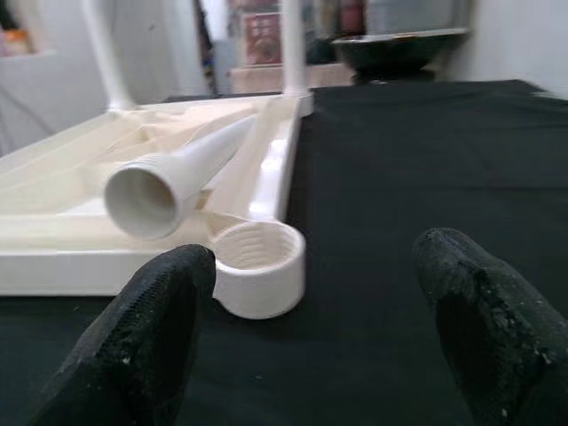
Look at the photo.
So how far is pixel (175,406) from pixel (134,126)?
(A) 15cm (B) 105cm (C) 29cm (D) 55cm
D
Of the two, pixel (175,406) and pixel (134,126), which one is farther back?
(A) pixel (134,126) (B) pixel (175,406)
A
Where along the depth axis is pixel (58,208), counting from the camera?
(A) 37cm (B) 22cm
A
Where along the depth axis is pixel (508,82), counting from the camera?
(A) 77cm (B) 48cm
A
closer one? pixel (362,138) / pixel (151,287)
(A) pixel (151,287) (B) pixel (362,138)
A
